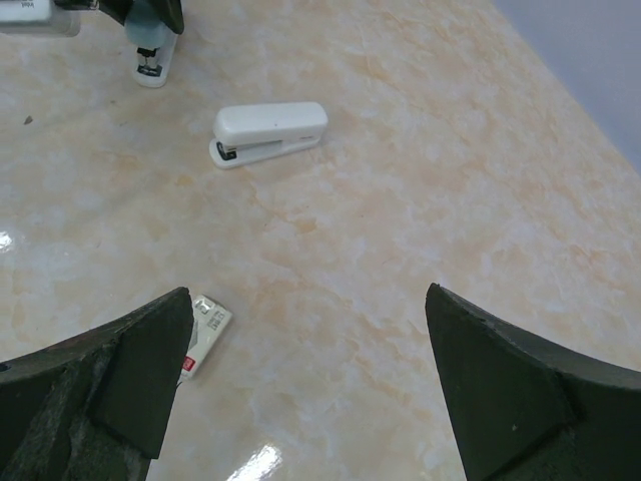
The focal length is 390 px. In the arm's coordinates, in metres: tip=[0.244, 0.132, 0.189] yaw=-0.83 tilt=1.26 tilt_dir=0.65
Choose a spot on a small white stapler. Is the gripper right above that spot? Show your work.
Small white stapler: at (252, 134)
Going straight down, the gripper lands at: (249, 348)
Offset right in the picture ≈ -0.016 m
Offset up in the picture ≈ 0.160 m
Picture right, in the arm's axes = (cos(yaw), sin(yaw)) = (cos(-0.83), sin(-0.83)) = (0.675, -0.738)
Picture up, in the arm's axes = (-sin(yaw), cos(yaw)) = (0.738, 0.675)
Move = offset right * picture right + offset up * picture up = -0.016 * (0.675, -0.738) + 0.160 * (0.738, 0.675) = (0.107, 0.120) m
Goal = tip + move = (0.244, 0.132) + (0.107, 0.120) = (0.351, 0.252) m
Length of the move = sqrt(0.107^2 + 0.120^2) = 0.161 m
Lined up (within 0.02 m)? 0.161 >= 0.02, so no
